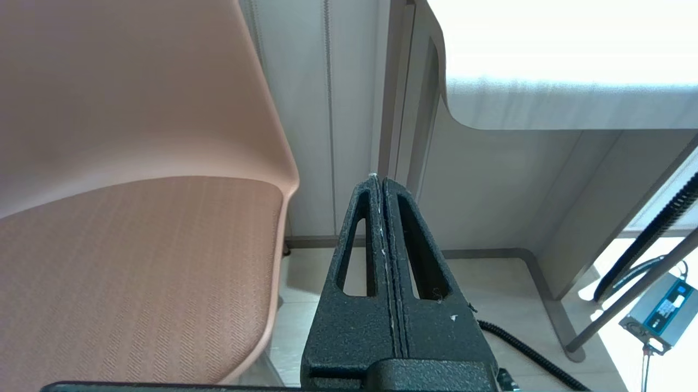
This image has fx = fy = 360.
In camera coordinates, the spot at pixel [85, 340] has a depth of 398 mm.
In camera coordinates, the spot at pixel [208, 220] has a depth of 510 mm.
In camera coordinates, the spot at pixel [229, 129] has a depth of 565 mm.
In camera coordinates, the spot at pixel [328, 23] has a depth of 623 mm.
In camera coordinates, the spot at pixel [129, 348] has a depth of 389 mm.
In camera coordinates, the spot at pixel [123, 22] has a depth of 447 mm.
